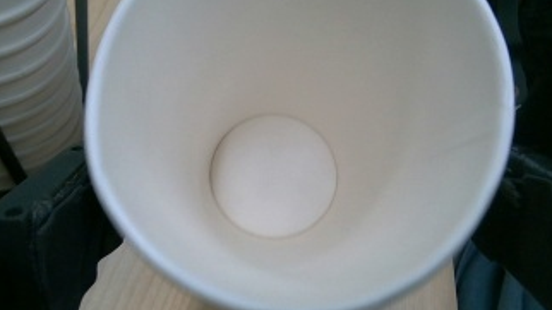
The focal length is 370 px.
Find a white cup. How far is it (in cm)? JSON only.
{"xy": [326, 38], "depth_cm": 10.3}
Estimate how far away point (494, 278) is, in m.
0.272
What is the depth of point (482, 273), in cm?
27.3
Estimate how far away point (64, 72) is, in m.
0.185
